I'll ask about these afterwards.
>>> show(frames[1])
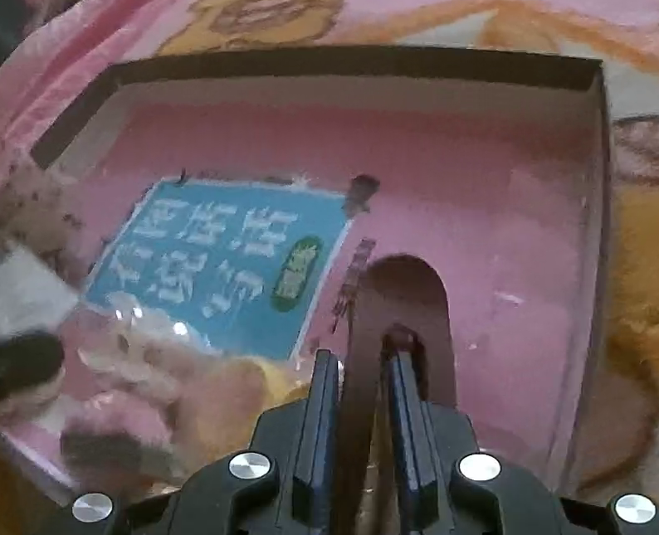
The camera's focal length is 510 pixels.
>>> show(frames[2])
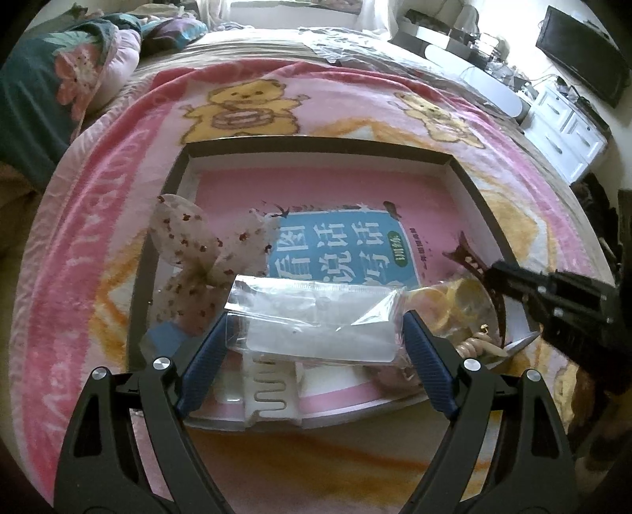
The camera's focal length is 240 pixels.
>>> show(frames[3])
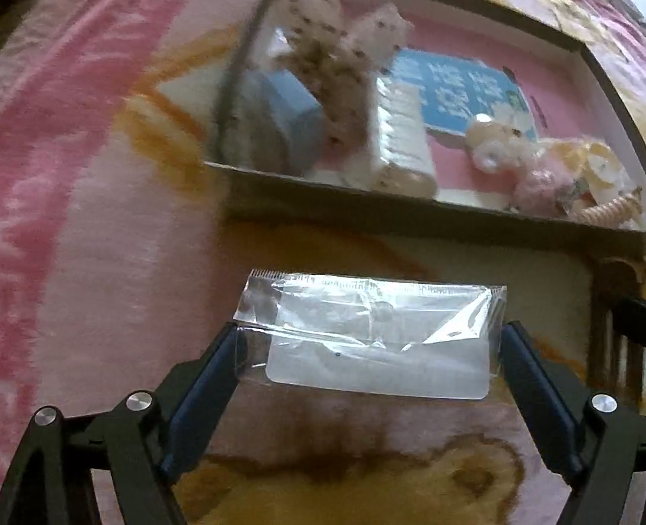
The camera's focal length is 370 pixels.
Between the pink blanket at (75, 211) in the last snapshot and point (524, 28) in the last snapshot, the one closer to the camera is the pink blanket at (75, 211) in the last snapshot.
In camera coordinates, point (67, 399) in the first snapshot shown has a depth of 20.0cm.
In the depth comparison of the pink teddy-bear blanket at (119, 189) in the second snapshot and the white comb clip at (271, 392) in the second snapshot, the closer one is the white comb clip.
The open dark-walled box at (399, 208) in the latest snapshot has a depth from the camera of 14.5cm.
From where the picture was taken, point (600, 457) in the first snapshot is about 13.7cm away.
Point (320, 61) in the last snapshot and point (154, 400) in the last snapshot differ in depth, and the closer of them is point (154, 400) in the last snapshot.
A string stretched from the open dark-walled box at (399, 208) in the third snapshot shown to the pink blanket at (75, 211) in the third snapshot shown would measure 15.9cm.
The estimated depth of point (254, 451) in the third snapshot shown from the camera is 12.5cm.
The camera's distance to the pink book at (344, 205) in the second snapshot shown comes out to 22.1cm.
